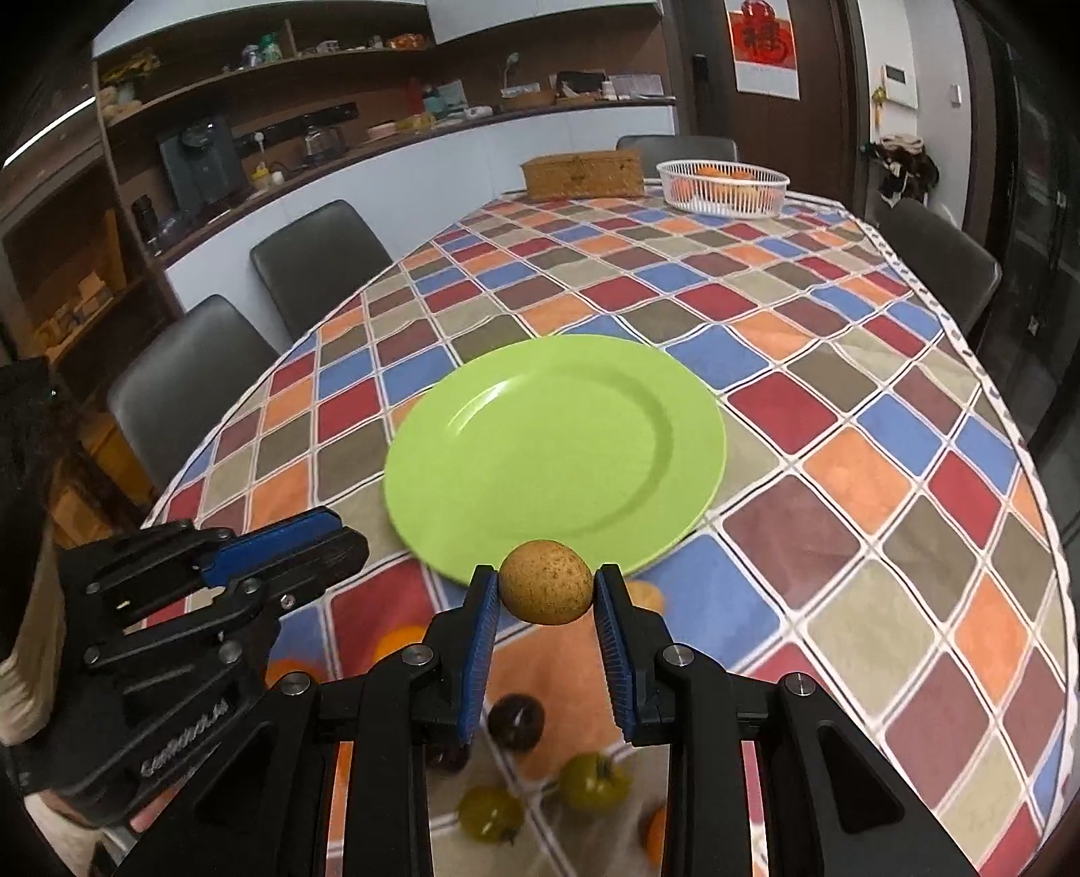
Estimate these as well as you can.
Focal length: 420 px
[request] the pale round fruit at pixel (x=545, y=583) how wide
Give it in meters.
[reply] Approximately 0.026 meters.
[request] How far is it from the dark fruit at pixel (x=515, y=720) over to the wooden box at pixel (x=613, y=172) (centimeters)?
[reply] Approximately 87.9 centimeters.
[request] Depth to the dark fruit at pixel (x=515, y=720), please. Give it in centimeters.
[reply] Approximately 14.4 centimeters.
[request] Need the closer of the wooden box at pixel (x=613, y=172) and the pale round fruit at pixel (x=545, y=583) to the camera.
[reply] The pale round fruit.
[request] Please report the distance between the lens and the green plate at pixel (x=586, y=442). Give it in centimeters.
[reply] Approximately 26.1 centimeters.
